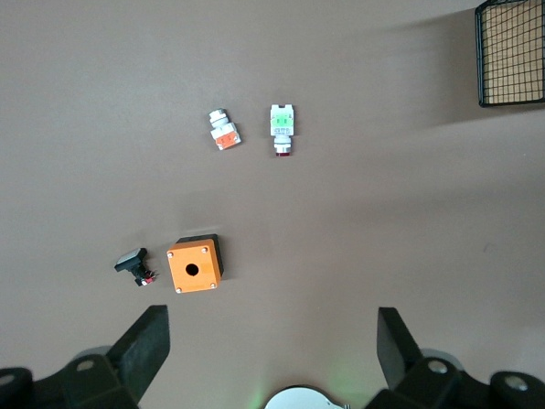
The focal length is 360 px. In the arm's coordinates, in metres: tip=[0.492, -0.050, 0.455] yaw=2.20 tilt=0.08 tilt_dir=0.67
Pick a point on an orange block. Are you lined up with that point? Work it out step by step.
Orange block: pixel (194, 257)
Going straight down, the gripper lands at: (288, 185)
Gap right in the image ≈ -0.156 m
Gap up in the image ≈ -0.106 m
Image right, in the arm's axes = (cos(yaw), sin(yaw)) = (cos(2.20), sin(2.20)) = (-0.589, 0.808)
Image up, in the arm's axes = (-sin(yaw), cos(yaw)) = (-0.808, -0.589)
Move = gap right · image right + gap up · image up = -0.156 · (-0.589, 0.808) + (-0.106) · (-0.808, -0.589) = (0.178, -0.064) m
Target = tip + move = (0.492, -0.050) + (0.178, -0.064) = (0.670, -0.114) m
Length of the move = √(0.178² + (-0.064)²) = 0.189 m
Lined up (within 0.02 m)? 0.189 ≥ 0.02, so no
